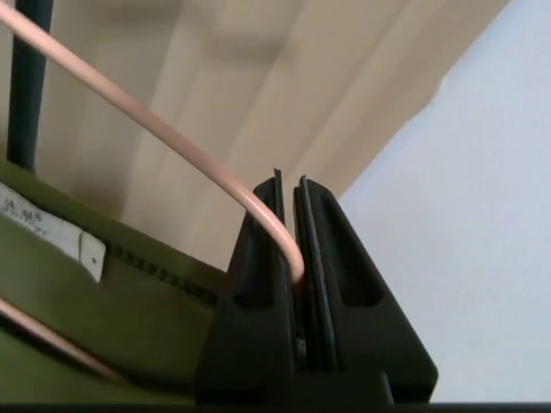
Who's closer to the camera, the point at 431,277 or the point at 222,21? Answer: point at 222,21
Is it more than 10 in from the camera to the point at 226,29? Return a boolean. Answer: True
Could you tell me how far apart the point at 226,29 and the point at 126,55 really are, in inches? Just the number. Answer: 6.8
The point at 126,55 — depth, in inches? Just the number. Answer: 23.0
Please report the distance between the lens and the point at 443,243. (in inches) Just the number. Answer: 38.5
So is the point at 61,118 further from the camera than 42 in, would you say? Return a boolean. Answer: False
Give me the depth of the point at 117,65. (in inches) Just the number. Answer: 23.1
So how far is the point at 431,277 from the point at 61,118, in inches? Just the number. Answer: 36.9
